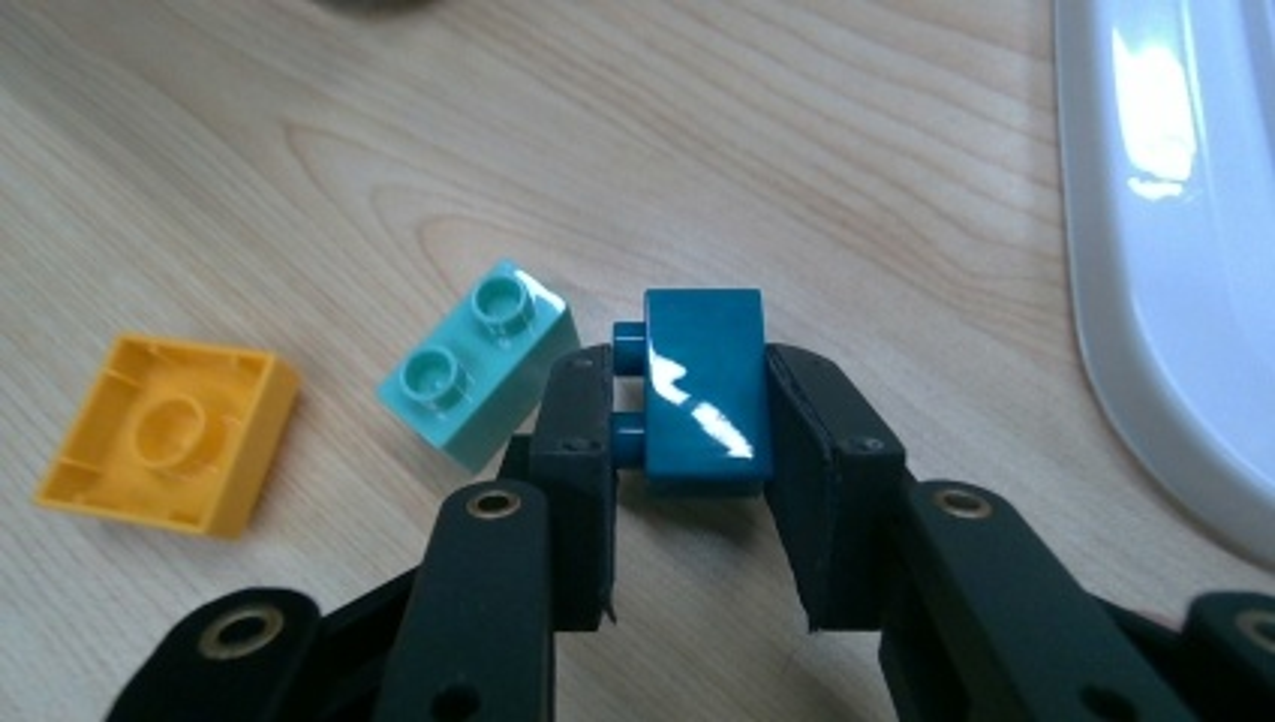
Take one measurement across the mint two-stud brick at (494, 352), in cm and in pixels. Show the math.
Physical size ≈ 3.1 cm
Endpoints: (422, 438), (546, 291)
Size in the image = √((546 − 422)² + (438 − 291)²) = 192 px
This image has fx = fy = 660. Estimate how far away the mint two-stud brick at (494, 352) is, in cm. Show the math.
Distance from the camera = focal length × physical size ÷ size in the image = 660 × 3.1 ÷ 192 = 10.7 cm
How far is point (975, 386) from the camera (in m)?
0.118
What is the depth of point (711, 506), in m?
0.112
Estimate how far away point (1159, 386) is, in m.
0.106
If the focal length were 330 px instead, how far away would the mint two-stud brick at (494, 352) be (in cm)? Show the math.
Distance from the camera = focal length × physical size ÷ size in the image = 330 × 3.1 ÷ 192 = 5.3 cm
